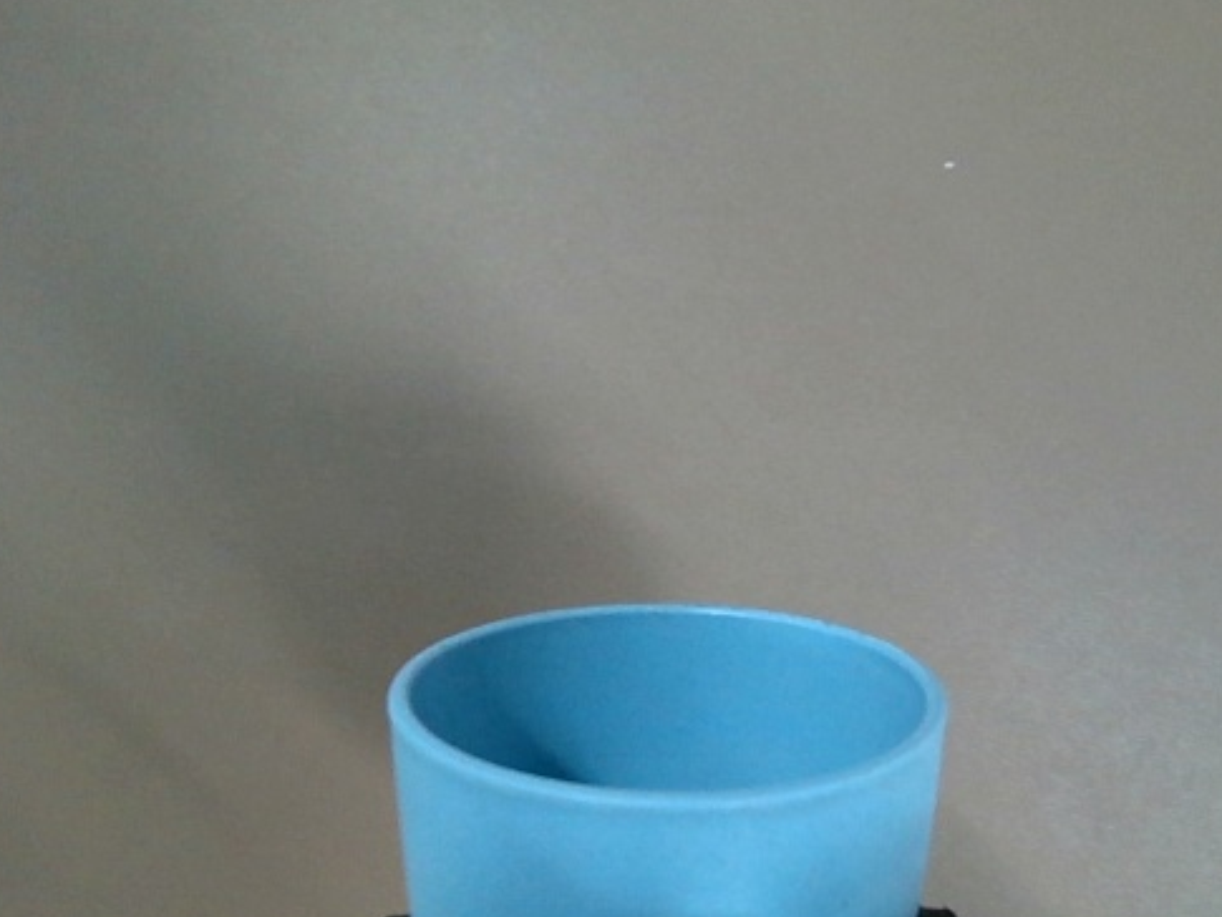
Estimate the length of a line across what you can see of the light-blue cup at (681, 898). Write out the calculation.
Physical size ≈ 6.8 cm
Edges: (411, 898), (918, 898)
Size in the image = 918 − 411 = 507 px
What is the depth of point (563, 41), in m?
0.30
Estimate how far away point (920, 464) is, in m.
0.31
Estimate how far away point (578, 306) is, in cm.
30.8
